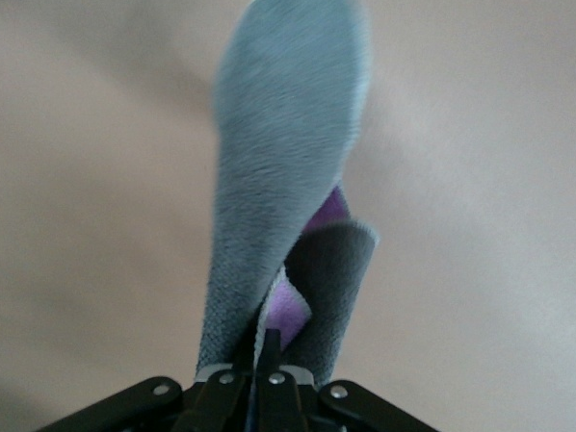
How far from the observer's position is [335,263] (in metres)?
0.201

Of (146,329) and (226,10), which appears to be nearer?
(226,10)

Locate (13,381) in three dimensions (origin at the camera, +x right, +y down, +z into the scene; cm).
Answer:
(-38.0, 23.0, 50.4)

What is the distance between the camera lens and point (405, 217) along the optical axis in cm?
41.6

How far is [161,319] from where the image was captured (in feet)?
1.534

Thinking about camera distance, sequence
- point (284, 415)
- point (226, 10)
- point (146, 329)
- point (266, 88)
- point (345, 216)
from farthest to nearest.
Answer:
point (146, 329), point (226, 10), point (345, 216), point (266, 88), point (284, 415)

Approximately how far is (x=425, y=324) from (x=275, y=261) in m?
0.392

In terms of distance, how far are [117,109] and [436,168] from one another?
0.319m

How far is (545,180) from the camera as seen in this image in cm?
40.3

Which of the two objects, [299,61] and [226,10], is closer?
[299,61]

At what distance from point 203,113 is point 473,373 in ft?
1.742

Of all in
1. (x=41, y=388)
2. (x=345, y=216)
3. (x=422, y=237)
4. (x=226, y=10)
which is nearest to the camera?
(x=345, y=216)

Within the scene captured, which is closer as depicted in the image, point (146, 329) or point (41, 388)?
point (146, 329)

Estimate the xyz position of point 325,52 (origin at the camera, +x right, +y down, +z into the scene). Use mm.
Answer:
(13, -60, 137)

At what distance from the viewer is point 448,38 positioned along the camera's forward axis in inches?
12.97

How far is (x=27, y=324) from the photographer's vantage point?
1.505 ft

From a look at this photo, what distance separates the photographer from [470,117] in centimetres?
36.5

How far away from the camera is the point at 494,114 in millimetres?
365

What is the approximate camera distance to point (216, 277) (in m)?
0.175

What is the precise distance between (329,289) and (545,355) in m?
0.528

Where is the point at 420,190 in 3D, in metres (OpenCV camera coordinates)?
(0.141, -0.027, 0.400)

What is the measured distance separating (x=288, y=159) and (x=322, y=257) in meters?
0.056

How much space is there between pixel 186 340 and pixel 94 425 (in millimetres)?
416
